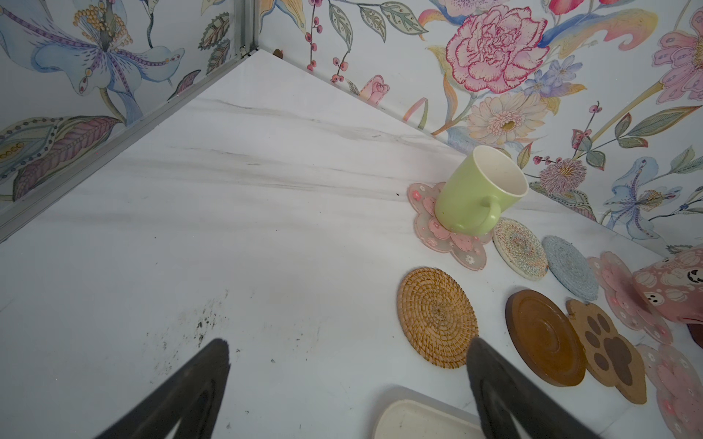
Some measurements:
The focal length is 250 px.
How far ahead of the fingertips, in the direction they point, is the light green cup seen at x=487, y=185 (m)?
0.213 m
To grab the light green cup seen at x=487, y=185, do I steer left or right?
right
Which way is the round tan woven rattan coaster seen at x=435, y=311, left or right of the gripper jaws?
right
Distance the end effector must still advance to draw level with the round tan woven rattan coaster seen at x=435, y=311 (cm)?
15.0 cm
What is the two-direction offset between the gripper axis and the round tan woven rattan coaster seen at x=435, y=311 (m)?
0.107 m right, then 0.141 m down
